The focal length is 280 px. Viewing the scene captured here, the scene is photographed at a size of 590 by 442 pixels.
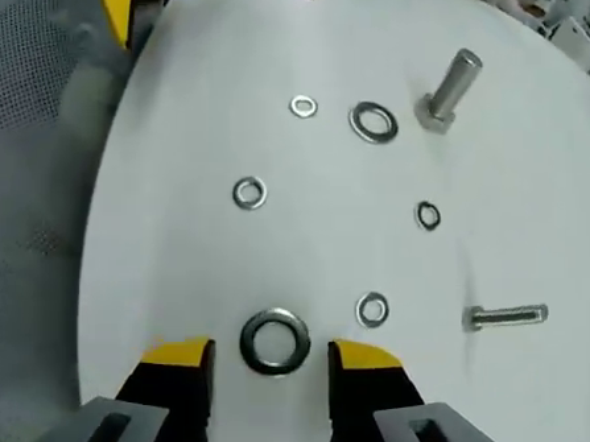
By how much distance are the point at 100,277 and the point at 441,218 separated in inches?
8.31

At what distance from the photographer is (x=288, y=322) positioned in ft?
0.445

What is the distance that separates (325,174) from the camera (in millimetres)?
164

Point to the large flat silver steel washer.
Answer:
(251, 342)

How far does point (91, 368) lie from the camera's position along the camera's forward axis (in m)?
0.114

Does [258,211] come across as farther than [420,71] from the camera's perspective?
No

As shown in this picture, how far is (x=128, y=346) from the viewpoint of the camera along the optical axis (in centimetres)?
12.2

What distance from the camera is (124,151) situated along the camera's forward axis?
15.9 cm

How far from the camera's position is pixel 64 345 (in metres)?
0.132

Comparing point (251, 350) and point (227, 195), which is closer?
point (251, 350)

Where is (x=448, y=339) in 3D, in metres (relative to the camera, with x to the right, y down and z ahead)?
(0.093, 0.069, 0.138)

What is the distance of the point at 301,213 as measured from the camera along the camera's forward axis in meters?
0.155

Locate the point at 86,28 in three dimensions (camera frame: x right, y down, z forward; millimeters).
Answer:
(-172, -170, 147)

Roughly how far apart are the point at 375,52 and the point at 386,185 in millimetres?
136

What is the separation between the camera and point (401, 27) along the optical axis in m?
0.233

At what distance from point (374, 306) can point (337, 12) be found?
0.901 feet

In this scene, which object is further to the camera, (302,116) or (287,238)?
(302,116)

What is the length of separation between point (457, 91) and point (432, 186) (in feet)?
0.219
